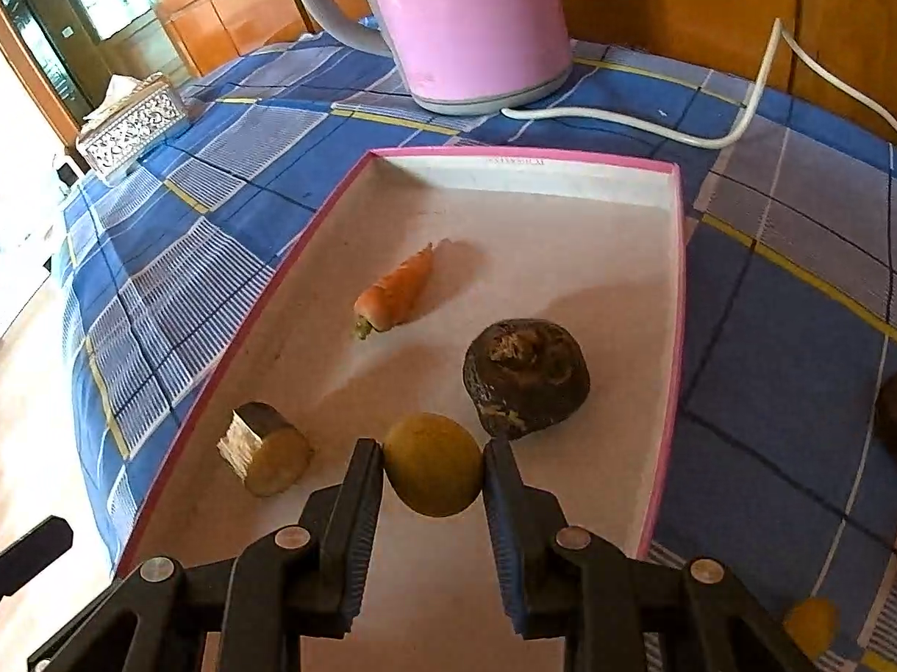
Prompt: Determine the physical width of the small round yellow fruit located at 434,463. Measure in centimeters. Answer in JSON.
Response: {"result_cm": 2.4}

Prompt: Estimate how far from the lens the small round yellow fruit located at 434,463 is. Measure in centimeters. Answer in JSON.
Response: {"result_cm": 10.5}

